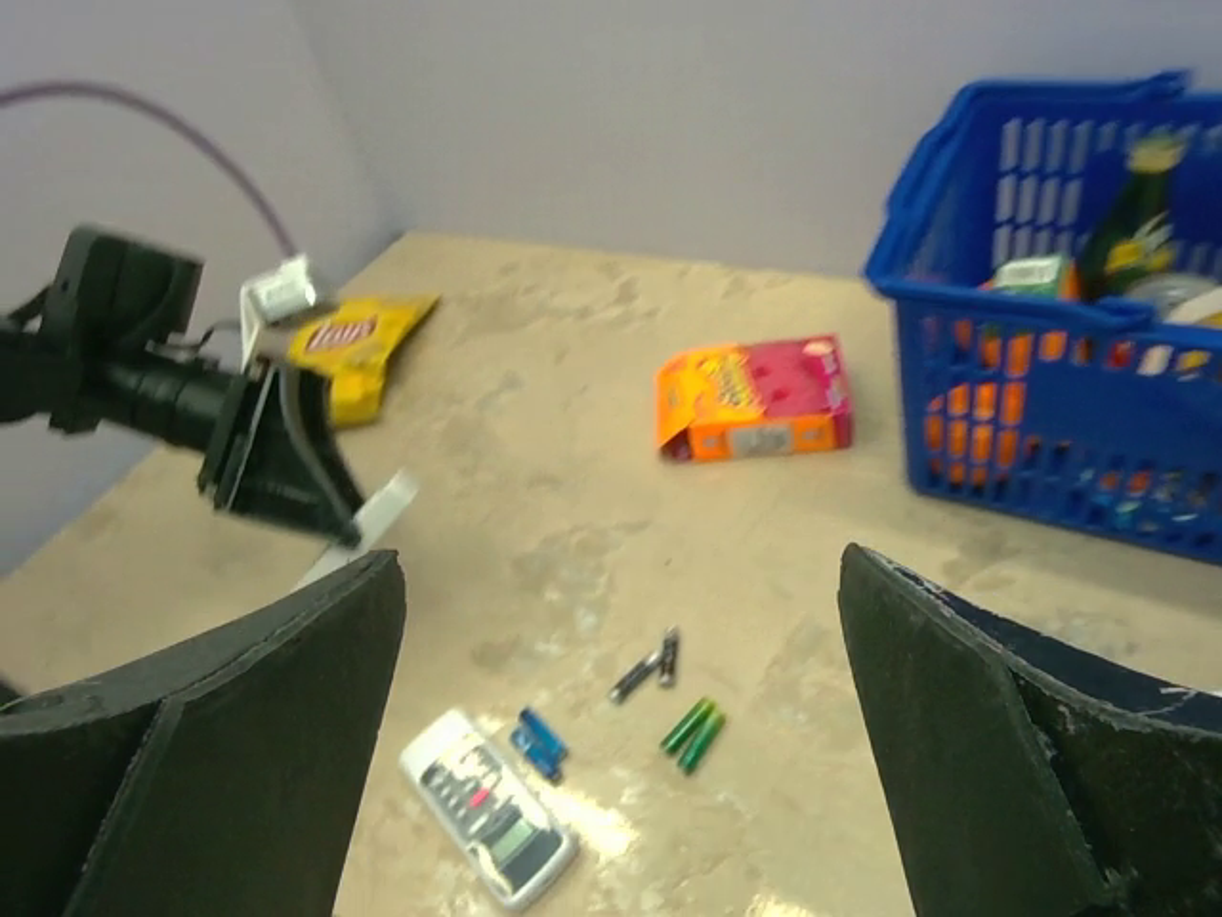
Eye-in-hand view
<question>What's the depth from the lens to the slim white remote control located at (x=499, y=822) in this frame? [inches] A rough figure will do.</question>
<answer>Relative to the camera, the slim white remote control located at (x=499, y=822) sits at a depth of 18 inches.</answer>
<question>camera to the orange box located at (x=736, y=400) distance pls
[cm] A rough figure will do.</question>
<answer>The orange box located at (x=736, y=400) has a depth from the camera of 63 centimeters.</answer>
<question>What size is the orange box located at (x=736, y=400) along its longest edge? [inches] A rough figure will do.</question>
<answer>Measured end to end, the orange box located at (x=736, y=400) is approximately 6 inches.</answer>
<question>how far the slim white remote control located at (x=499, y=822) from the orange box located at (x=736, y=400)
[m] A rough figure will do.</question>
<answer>The segment joining the slim white remote control located at (x=499, y=822) and the orange box located at (x=736, y=400) has a length of 0.36 meters.</answer>
